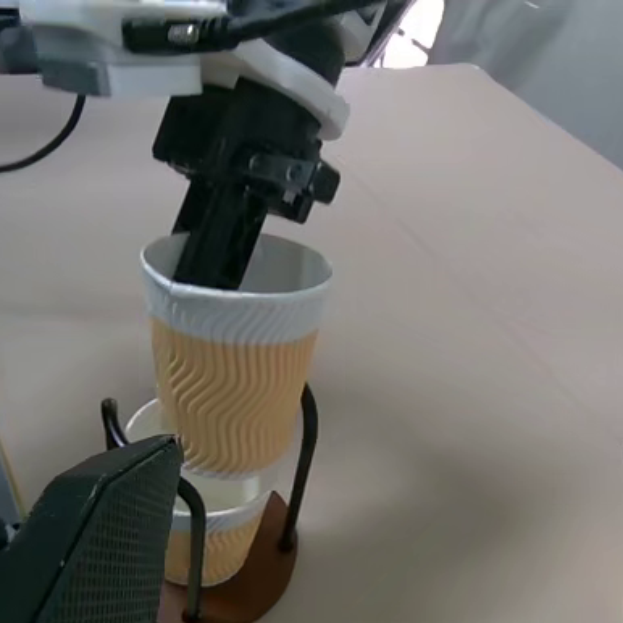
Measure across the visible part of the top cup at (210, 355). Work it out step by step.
Physical size ≈ 5.9 cm
Endpoints: (153, 354), (310, 357)
Size in pixels = √((310 − 153)² + (357 − 354)²) = 157 px
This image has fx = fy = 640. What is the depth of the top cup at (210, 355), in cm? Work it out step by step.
Depth = focal length × physical size ÷ size in pixels = 640 × 5.9 ÷ 157 = 24.1 cm
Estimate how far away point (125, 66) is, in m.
0.192
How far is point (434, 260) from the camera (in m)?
0.574
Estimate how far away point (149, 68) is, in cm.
19.5
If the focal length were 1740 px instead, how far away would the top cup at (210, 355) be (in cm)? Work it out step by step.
Depth = focal length × physical size ÷ size in pixels = 1740 × 5.9 ÷ 157 = 65.4 cm
